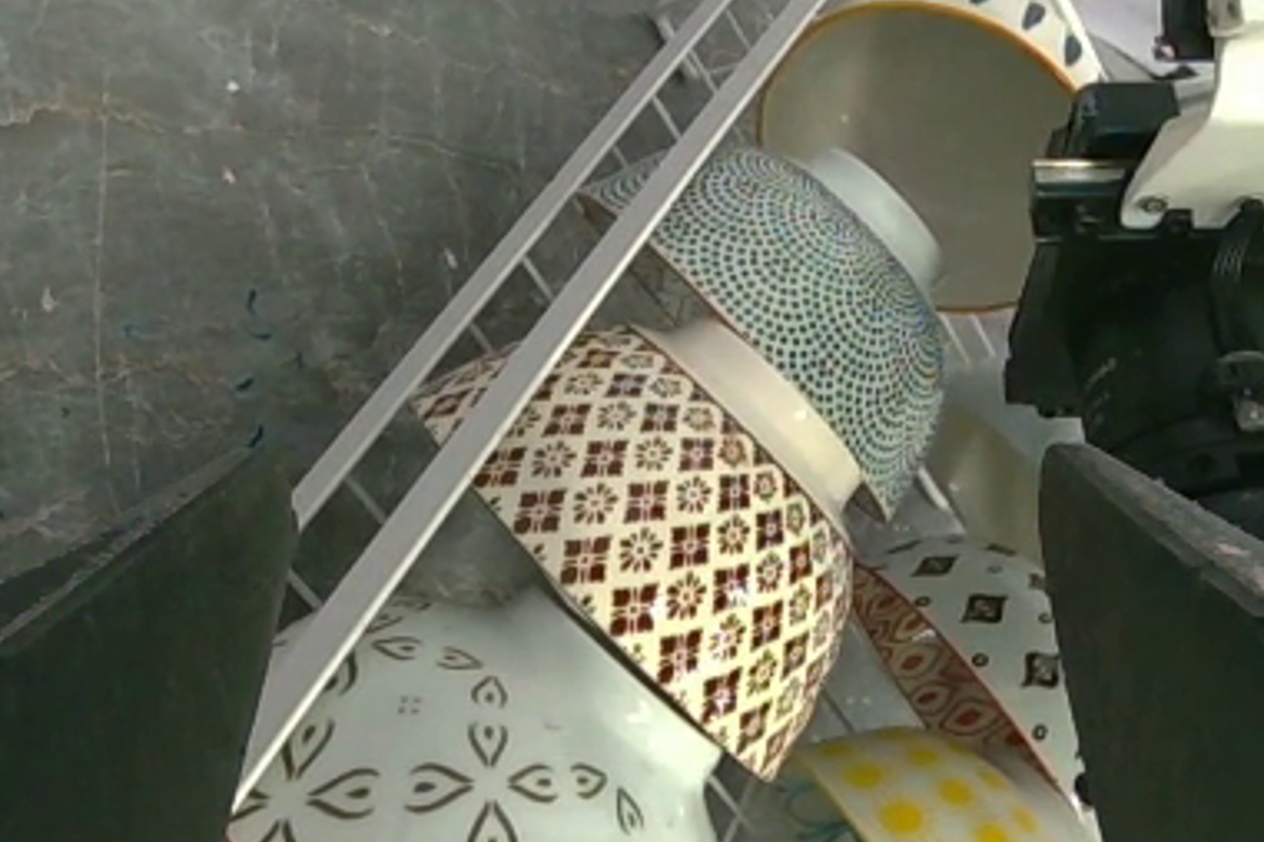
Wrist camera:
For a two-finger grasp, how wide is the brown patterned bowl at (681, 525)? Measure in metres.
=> ~0.081 metres
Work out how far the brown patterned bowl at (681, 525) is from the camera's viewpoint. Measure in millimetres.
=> ~244 millimetres
